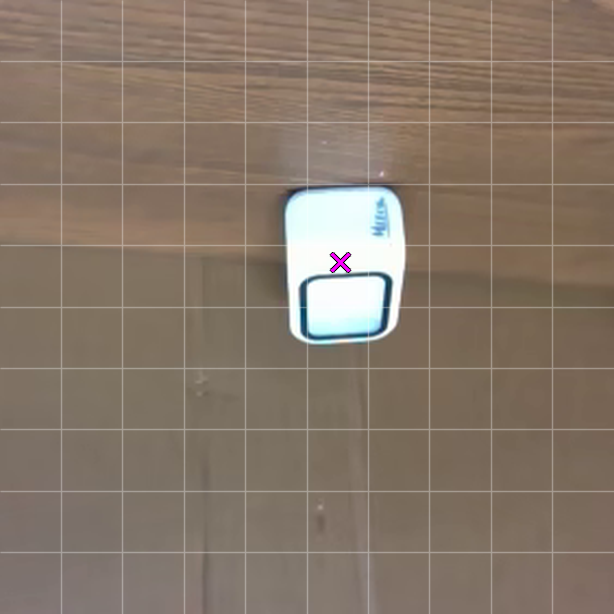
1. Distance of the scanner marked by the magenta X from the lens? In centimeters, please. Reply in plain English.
It's roughly 52.5 cm from the lens.
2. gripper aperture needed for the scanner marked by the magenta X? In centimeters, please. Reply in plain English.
Just about 9.0 cm.
